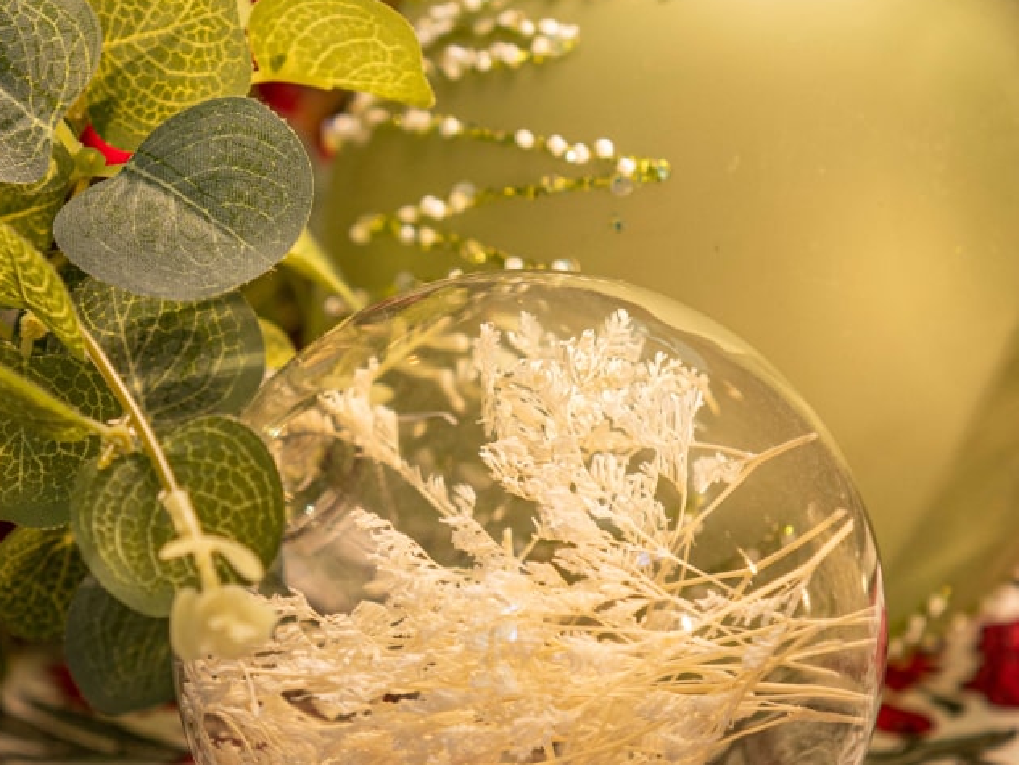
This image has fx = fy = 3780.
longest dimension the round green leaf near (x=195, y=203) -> ~0.030 metres
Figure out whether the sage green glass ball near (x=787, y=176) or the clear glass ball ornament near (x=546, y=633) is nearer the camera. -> the clear glass ball ornament
